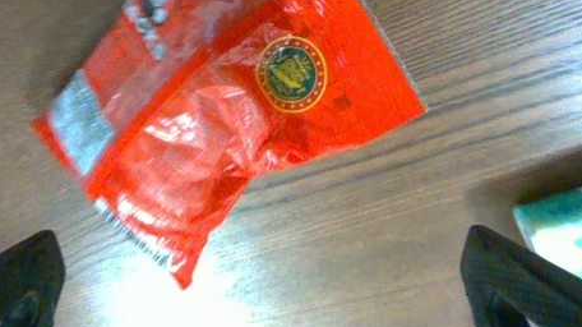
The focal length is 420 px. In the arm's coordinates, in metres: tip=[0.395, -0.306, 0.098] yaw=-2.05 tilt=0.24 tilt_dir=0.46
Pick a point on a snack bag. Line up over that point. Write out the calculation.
Snack bag: at (240, 79)
Spot straight below the gripper: (295, 146)
Gap right in the image ≈ -0.020 m
Gap up in the image ≈ 0.025 m
Image right, in the arm's axes = (cos(yaw), sin(yaw)) = (cos(-2.05), sin(-2.05)) = (-0.461, -0.887)
Image up, in the arm's axes = (-sin(yaw), cos(yaw)) = (0.887, -0.461)
Move = gap right * image right + gap up * image up = -0.020 * (-0.461, -0.887) + 0.025 * (0.887, -0.461) = (0.031, 0.006) m
New position = tip + move = (0.395, -0.306) + (0.031, 0.006) = (0.426, -0.300) m
Length of the move = sqrt(0.031^2 + 0.006^2) = 0.032 m
Lined up before moving (within 0.02 m)? 0.032 >= 0.02, so no
